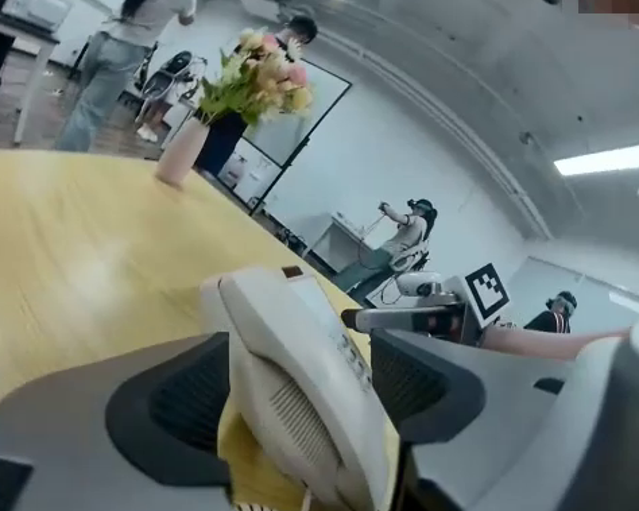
the camera and the spot at pixel [392, 166] more than 1 m apart? Return a boolean.
true
Distance between the spot at pixel [465, 185] and the spot at pixel [379, 122] please
Give it in metres.
They're about 1.72 m apart.
From the spot at pixel [360, 70], how far is the spot at pixel [359, 147], in metres?
Best guess: 1.42 m.
Please give distance of the spot at pixel [246, 158] from the spot at pixel [159, 140]. Give it in metres.
~1.49 m
Depth estimate for the spot at pixel [246, 158], please. Give it in metres.
2.88 m, roughly.
the depth at the spot at pixel [360, 70], in metres?
2.60 m.
please estimate depth for the spot at pixel [379, 122]
Give it in metres.
It's 2.78 m away.
